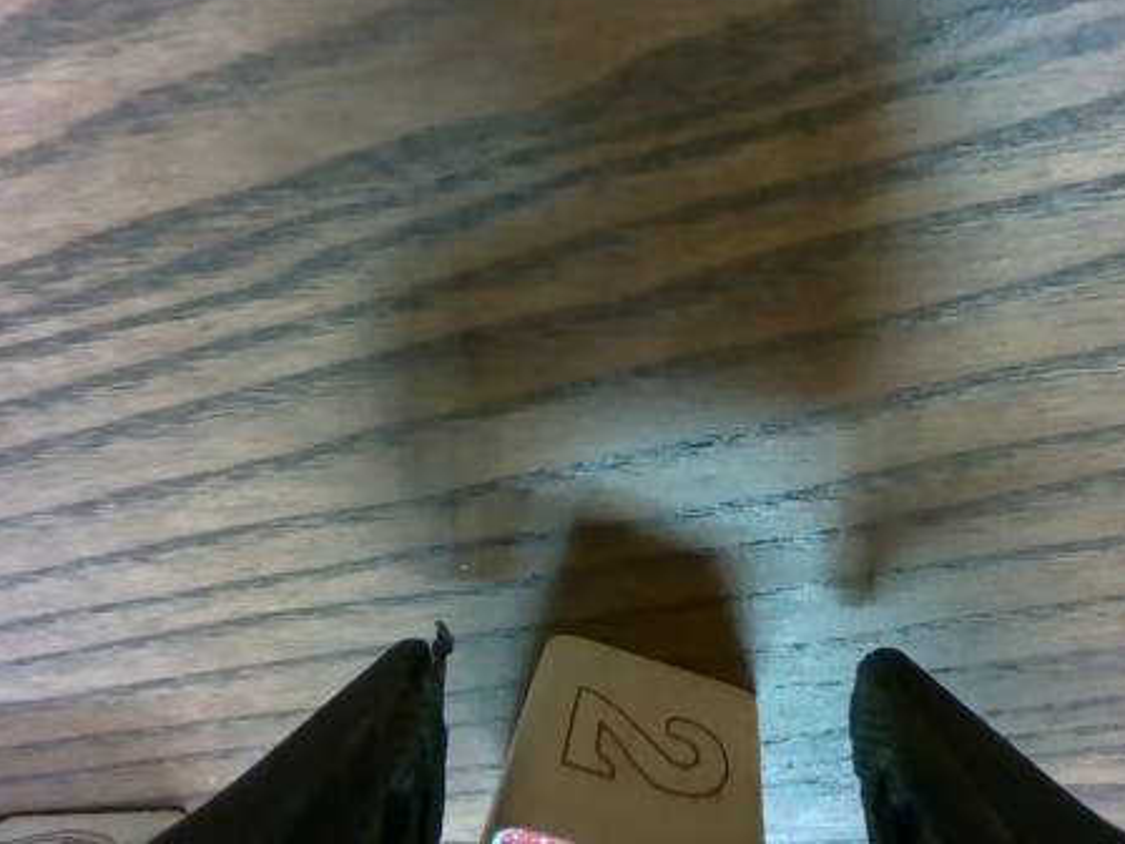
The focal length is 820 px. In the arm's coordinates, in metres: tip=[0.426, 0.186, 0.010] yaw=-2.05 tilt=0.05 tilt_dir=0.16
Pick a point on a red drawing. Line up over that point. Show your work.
Red drawing: pixel (689, 777)
Going straight down, the gripper lands at: (670, 612)
Offset right in the image ~ 0.003 m
Offset up in the image ~ -0.011 m
Image right, in the arm's axes = (cos(yaw), sin(yaw)) = (cos(-2.05), sin(-2.05)) = (-0.461, -0.887)
Image up, in the arm's axes = (-sin(yaw), cos(yaw)) = (0.887, -0.461)
Move = offset right * image right + offset up * image up = 0.003 * (-0.461, -0.887) + (-0.011) * (0.887, -0.461) = (-0.011, 0.002) m
Target = tip + move = (0.426, 0.186) + (-0.011, 0.002) = (0.415, 0.188) m
Distance to move = sqrt((-0.011)**2 + 0.002**2) = 0.011 m
Lined up to begin with (within 0.02 m)? 0.011 < 0.02, so yes
